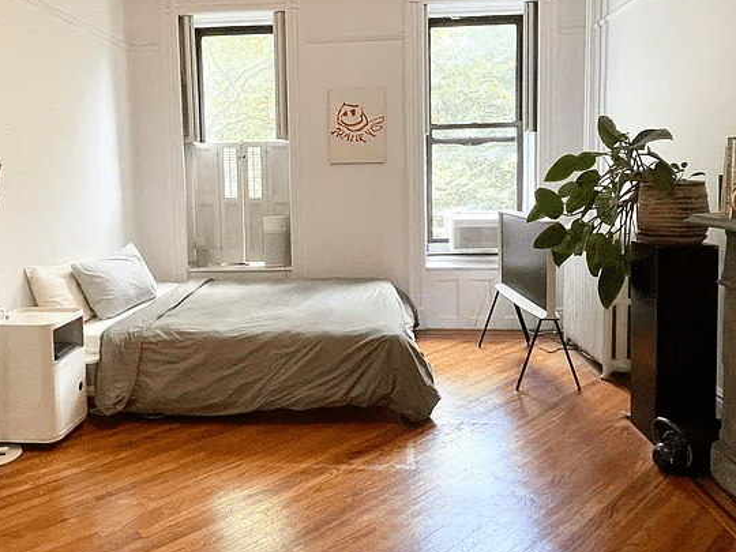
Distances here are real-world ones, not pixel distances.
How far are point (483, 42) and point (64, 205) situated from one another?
3286 mm

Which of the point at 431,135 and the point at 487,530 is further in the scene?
the point at 431,135

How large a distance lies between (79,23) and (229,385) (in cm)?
253

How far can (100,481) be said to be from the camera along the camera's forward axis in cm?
258

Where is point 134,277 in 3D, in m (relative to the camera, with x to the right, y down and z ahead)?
(-1.51, -0.01, 3.78)

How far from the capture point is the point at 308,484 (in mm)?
2598

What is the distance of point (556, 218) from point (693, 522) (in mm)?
1335

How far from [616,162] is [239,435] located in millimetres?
2243

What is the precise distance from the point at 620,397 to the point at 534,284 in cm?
79

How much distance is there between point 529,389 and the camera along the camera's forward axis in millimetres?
3653

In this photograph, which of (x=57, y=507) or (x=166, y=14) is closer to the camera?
(x=57, y=507)

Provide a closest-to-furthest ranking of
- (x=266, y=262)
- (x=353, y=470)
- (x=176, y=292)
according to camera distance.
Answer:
1. (x=353, y=470)
2. (x=176, y=292)
3. (x=266, y=262)

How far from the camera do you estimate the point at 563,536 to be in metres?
2.26

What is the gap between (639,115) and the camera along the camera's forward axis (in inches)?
142

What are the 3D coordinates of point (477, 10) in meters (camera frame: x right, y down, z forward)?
(0.84, -2.08, 4.58)

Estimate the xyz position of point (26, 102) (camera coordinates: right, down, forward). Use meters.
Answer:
(-1.88, -0.96, 3.11)

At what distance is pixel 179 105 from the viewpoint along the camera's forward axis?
4521 mm

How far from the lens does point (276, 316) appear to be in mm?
3405

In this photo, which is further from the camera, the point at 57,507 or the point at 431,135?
the point at 431,135

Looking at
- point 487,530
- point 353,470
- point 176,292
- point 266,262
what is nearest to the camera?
point 487,530

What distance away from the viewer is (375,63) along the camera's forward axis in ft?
14.7

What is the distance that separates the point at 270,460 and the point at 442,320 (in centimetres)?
232

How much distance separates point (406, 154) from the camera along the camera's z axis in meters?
4.57
